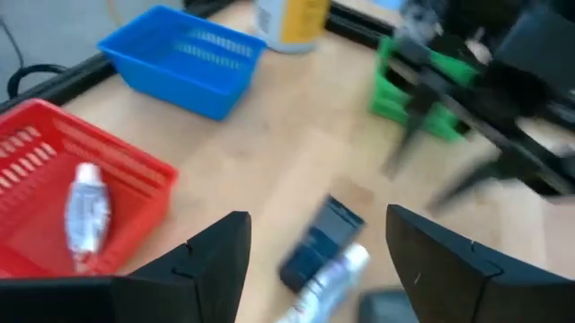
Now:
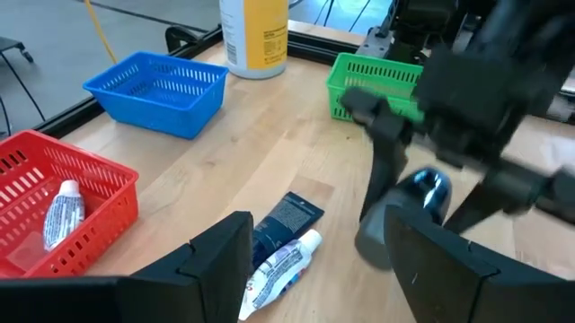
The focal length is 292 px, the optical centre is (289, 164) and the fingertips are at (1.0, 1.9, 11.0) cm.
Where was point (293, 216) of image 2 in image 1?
[335, 226]
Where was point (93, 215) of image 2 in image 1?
[127, 213]
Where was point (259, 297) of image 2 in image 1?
[312, 320]
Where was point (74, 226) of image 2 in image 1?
[100, 222]
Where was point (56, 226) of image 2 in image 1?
[80, 221]
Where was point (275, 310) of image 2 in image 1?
out of view
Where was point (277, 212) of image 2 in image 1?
[321, 221]
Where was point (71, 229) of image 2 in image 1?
[97, 225]
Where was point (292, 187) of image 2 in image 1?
[331, 190]
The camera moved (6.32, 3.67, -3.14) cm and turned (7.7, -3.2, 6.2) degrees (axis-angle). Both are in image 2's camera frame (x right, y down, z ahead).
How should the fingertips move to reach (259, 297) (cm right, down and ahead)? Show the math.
Same point in image 1: (312, 320)
Lens distortion: small
Without the rotation = (312, 320) rotated by (-7.7, 3.2, -6.2) degrees = (352, 371)
Parallax in x = 352 − 259 = 93 px
Pixels from centre = 352 − 289 = 63 px
Depth = (focal length × move right − pixels from centre × move ahead) ÷ parallax = (292 × 6.32 − 63 × (-3.14)) ÷ 93 = (1845.44 − (-197.82)) ÷ 93 = 2043.26 ÷ 93 = 22.0 cm
Right of the camera = (x − centre x) × depth ÷ focal length = (259 − 289) × 22.0 ÷ 292 = -2.3 cm
Down from the camera = (y − centre y) × depth ÷ focal length = (297 − 164) × 22.0 ÷ 292 = 10.0 cm
Offset = (right, down, depth) − fingertips = (-2.3, 10.0, 22.0) − (1.0, 1.9, 11.0) = (-3.3, 8.1, 11.0) cm
Would closing now pinch that exact spot? no
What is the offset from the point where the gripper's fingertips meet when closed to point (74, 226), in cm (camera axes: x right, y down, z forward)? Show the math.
Same point in image 1: (100, 222)
Lens distortion: small
Without the rotation = (100, 222) rotated by (-7.7, 3.2, -6.2) degrees = (125, 281)
Parallax in y = 281 − 226 = 55 px
Pixels from centre = 281 − 164 = 117 px
Depth = (focal length × move down − pixels from centre × move ahead) ÷ parallax = (292 × 3.67 − 117 × (-3.14)) ÷ 55 = (1071.64 − (-367.38)) ÷ 55 = 1439.02 ÷ 55 = 26.2 cm
Right of the camera ≈ -19.6 cm
Down from the camera ≈ 5.6 cm
Offset = (right, down, depth) − fingertips = (-19.6, 5.6, 26.2) − (1.0, 1.9, 11.0) = (-20.6, 3.7, 15.2) cm
Would closing now pinch that exact spot? no
